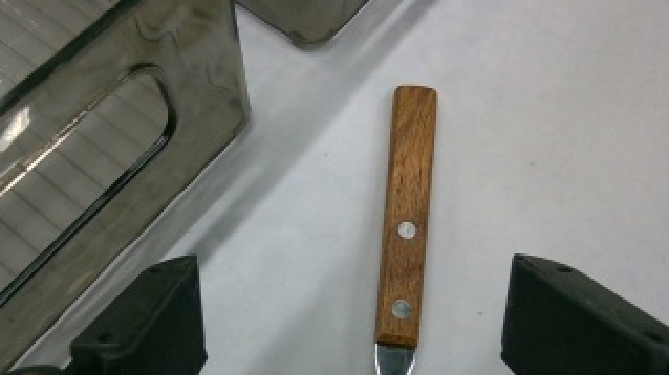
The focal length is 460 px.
In this image, is the wooden handle at x=403, y=239 narrower than 30 millimetres? (Y/N)
=> Y
What depth would a depth sensor at the camera report for the wooden handle at x=403, y=239 (millimetres)?
=> The camera is 149 millimetres from the wooden handle at x=403, y=239.
